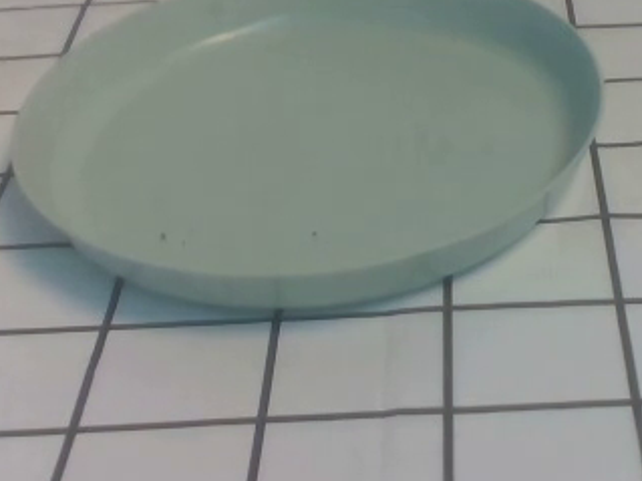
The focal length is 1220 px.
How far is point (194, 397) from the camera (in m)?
0.336
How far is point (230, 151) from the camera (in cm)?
41.9
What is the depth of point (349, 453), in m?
0.318
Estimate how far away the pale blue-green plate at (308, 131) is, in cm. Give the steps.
Real span ≈ 19.2 cm
Edges: (17, 183), (602, 96)
Span in pixels = √((602 − 17)² + (183 − 96)²) = 591 px
Depth = focal length × real span / span in pixels = 1220 × 19.2 / 591 = 39.6 cm
